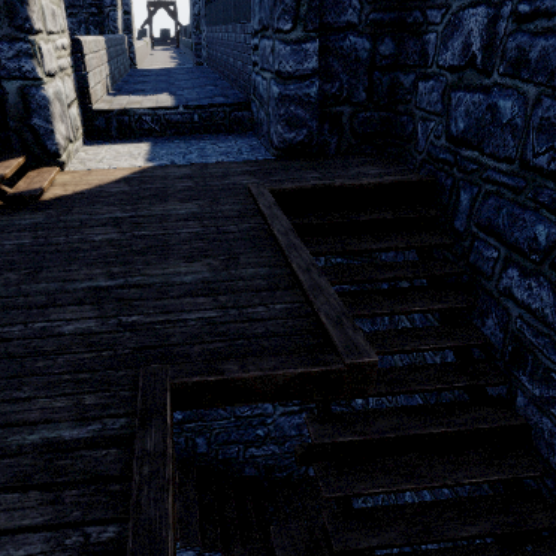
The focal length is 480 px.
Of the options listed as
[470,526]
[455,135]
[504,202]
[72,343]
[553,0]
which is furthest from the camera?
[455,135]

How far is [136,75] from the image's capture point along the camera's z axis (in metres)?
14.4

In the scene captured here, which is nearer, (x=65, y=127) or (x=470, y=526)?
(x=470, y=526)

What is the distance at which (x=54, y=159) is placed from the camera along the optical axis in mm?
5953

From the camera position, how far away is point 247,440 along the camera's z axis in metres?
8.99

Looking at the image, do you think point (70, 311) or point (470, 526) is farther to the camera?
point (470, 526)

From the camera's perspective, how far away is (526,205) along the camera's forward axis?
447cm

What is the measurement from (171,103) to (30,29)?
3294mm

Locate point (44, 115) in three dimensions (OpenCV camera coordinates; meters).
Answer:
(-2.85, -1.95, 5.70)

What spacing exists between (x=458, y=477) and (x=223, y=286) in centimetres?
244

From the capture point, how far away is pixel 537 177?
14.3 feet

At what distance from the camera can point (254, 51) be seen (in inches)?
301

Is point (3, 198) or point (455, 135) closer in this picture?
point (3, 198)

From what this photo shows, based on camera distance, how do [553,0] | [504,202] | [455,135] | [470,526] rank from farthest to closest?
[455,135]
[504,202]
[553,0]
[470,526]

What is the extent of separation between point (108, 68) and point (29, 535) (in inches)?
424

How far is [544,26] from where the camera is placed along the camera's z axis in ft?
14.0

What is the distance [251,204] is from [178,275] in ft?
5.69

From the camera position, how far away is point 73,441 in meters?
1.93

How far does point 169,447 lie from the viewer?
1.89 metres

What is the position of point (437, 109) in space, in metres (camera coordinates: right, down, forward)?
(1.71, -1.83, 5.83)

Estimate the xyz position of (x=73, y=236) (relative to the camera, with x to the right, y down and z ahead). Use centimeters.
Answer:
(-181, -36, 408)

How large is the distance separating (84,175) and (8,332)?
12.3 ft

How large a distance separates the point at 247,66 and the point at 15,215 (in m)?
5.47
